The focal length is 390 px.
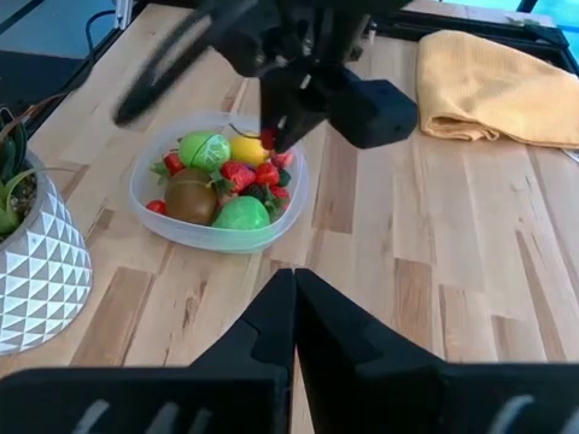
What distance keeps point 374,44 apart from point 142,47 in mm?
383

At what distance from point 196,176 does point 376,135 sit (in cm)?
19.2

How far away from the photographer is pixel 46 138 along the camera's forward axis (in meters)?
0.452

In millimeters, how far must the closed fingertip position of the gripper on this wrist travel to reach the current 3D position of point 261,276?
267

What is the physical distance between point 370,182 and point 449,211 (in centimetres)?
9.1

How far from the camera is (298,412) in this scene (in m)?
0.303

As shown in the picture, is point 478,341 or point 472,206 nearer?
point 478,341

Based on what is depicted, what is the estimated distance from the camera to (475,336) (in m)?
0.358

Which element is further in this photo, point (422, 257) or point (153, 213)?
point (422, 257)

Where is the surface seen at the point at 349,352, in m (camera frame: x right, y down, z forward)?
(0.009, 0.021, 0.063)

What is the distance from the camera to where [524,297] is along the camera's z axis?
39.0cm

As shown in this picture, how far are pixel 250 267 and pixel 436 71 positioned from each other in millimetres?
414

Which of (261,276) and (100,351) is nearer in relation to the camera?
(100,351)

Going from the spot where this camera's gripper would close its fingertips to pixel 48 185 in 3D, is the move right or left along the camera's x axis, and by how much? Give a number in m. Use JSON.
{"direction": "left", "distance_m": 0.176}

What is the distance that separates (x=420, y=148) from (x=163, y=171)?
32.0 centimetres

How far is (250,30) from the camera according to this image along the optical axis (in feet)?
0.746

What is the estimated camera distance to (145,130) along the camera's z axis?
0.480m

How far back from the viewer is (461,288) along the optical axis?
0.387 meters

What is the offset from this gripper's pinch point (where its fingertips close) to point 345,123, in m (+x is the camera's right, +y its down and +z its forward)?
(0.035, -0.082, 0.157)

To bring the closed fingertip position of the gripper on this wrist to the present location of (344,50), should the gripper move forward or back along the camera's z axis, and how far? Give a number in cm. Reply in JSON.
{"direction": "forward", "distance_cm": 12.8}

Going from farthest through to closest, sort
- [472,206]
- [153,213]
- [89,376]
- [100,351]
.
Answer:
[472,206], [153,213], [100,351], [89,376]

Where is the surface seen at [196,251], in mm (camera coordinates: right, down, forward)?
(-93, 34, 381)

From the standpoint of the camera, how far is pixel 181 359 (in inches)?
12.39

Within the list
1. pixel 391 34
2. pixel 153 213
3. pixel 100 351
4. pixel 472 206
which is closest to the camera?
pixel 100 351

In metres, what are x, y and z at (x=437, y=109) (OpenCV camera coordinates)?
(0.189, -0.139, 0.517)

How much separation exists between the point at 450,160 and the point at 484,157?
0.048 m

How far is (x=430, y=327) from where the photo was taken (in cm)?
35.9
